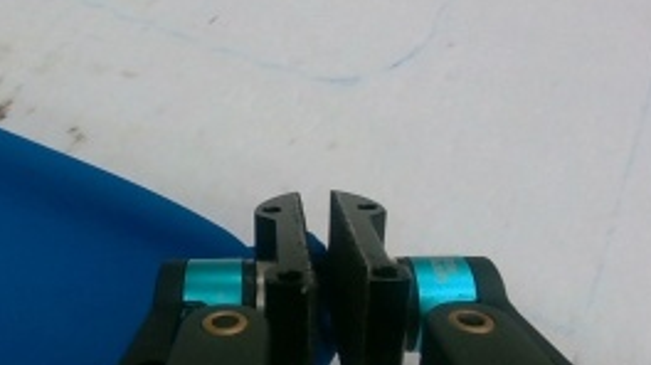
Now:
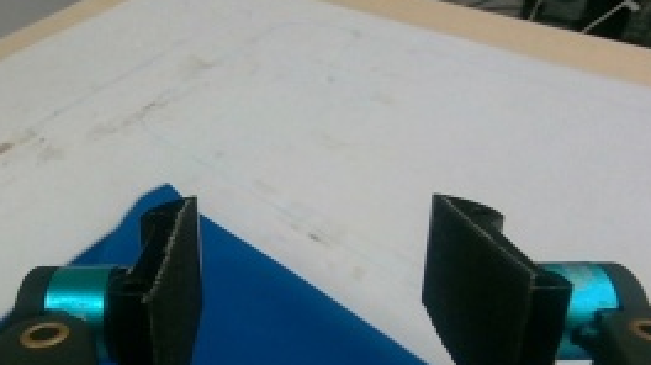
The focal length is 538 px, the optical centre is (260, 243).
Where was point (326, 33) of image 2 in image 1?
out of view
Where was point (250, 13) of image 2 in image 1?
out of view
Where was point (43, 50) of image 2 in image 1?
out of view
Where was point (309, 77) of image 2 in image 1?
out of view
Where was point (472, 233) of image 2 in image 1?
on the gripper
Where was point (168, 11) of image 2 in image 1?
out of view
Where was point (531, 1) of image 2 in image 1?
out of view
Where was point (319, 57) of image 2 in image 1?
out of view
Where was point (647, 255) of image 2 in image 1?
out of view
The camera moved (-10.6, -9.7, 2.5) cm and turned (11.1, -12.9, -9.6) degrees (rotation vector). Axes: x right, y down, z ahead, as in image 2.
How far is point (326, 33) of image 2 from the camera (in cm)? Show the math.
Same point in image 1: out of view, so can't triangulate
Estimated depth ~ 41.9 cm
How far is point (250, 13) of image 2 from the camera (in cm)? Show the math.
Same point in image 1: out of view, so can't triangulate
Estimated depth ~ 46.5 cm
